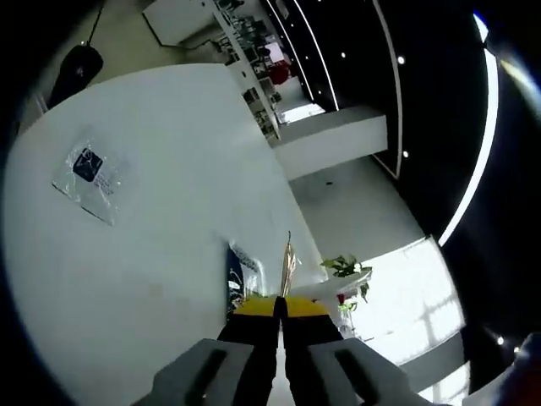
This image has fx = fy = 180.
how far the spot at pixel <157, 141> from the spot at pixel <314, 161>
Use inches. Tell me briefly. Straight line: 107.4 inches.
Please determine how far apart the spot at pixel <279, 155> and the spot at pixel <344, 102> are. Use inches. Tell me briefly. About 102.6 inches apart.
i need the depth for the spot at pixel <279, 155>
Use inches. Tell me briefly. I'd estimate 100.2 inches.
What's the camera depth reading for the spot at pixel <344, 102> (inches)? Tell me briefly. I'd estimate 138.4 inches.
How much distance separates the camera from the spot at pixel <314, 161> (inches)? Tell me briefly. Estimated at 105.6 inches.
